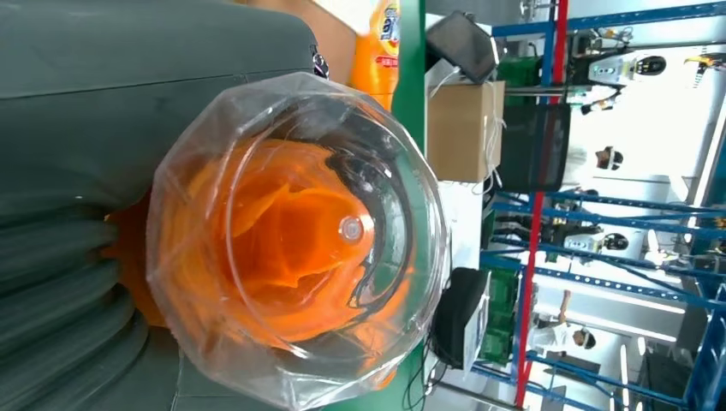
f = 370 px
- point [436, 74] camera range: 71.2 cm
